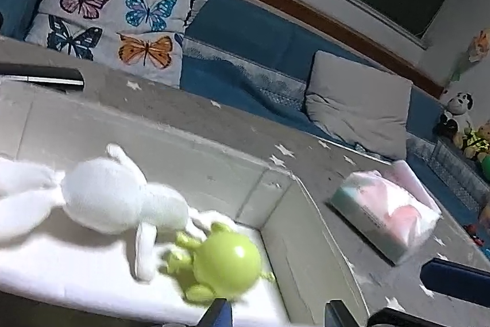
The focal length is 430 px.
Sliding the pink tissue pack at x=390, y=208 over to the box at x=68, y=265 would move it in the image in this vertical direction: down.
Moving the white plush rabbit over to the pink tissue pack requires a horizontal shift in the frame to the right.
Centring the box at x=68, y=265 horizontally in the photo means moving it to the right.
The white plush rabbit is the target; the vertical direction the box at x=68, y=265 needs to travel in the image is up.
